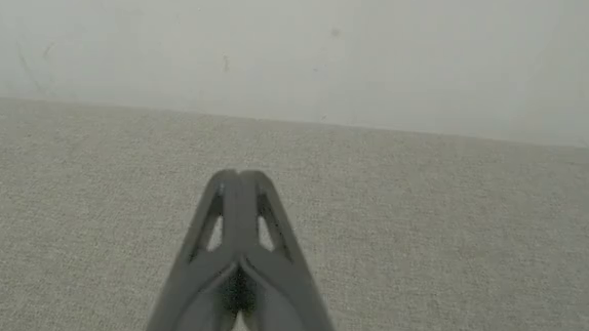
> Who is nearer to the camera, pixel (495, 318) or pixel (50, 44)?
pixel (495, 318)
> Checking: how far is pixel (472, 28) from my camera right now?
58.6 cm
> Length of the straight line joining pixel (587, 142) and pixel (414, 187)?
35.5 cm
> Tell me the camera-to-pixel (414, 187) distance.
40.5 cm
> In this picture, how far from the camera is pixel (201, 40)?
61.5 cm
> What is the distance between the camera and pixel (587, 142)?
64.1 cm
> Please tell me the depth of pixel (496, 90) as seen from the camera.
62.0 cm
